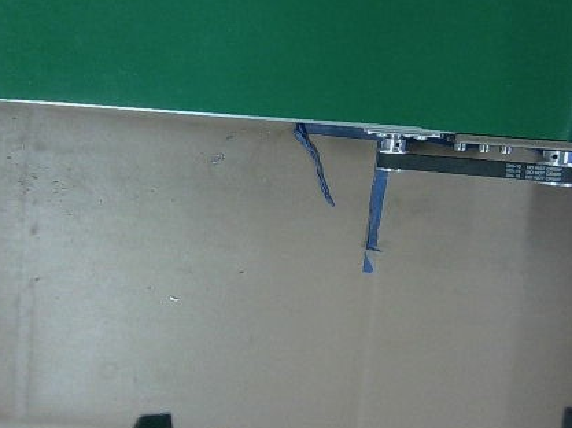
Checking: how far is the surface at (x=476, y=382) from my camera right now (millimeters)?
473 mm
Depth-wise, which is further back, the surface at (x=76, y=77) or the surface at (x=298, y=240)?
The surface at (x=298, y=240)
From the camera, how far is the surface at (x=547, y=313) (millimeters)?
466 mm
